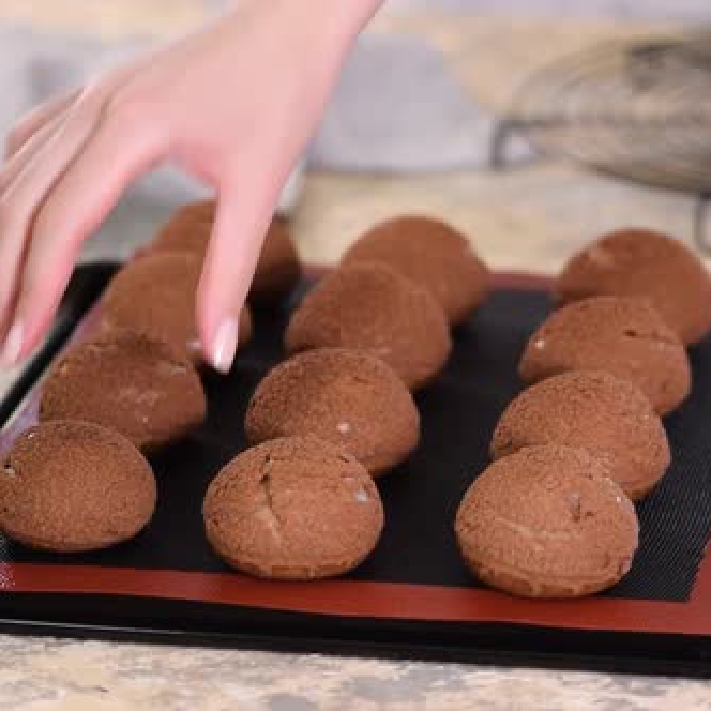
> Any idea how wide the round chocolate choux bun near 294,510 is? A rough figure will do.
about 6 centimeters
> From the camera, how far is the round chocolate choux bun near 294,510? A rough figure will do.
about 116 centimeters
